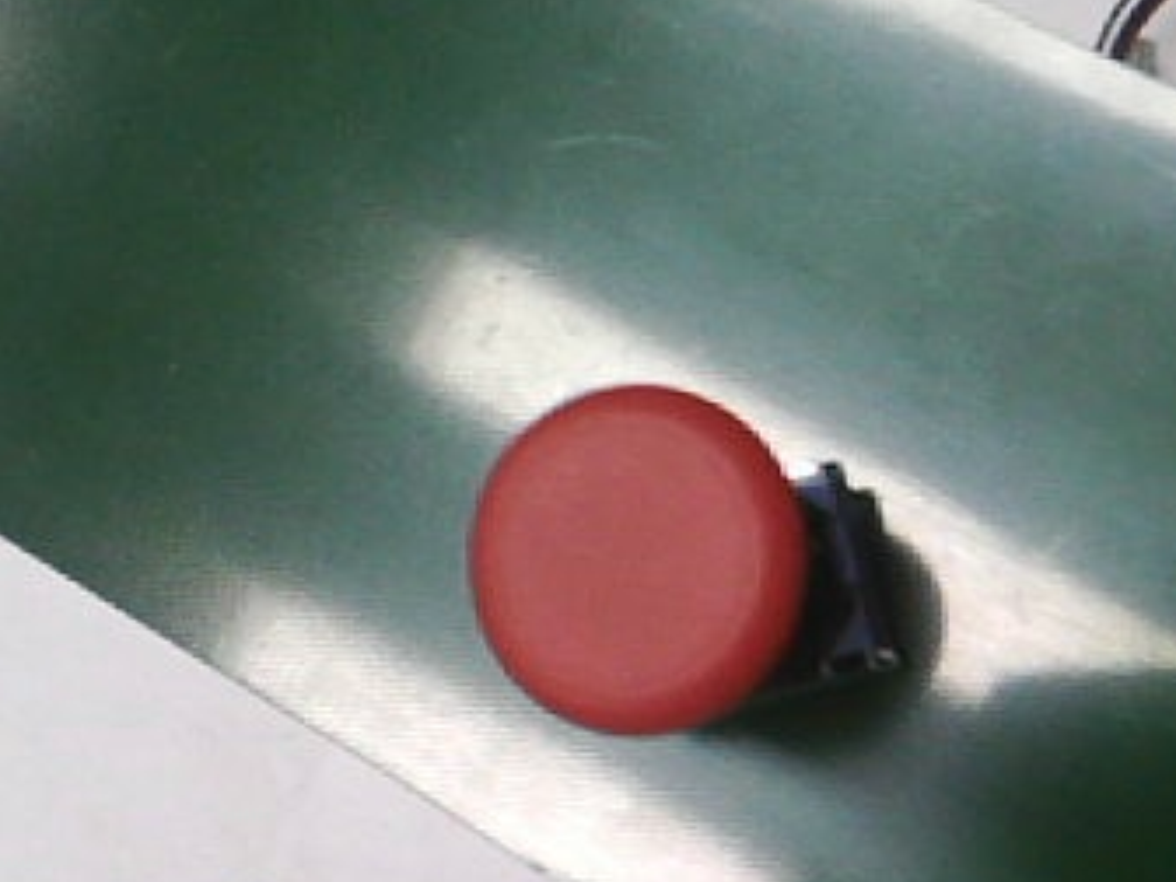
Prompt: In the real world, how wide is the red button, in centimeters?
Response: 3.5 cm.

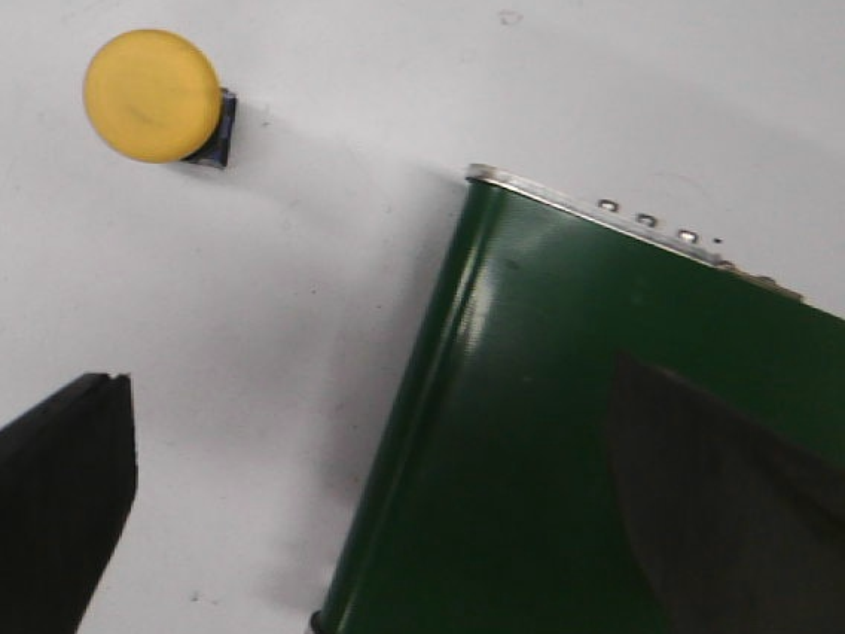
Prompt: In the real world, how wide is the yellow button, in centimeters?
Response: 3.8 cm.

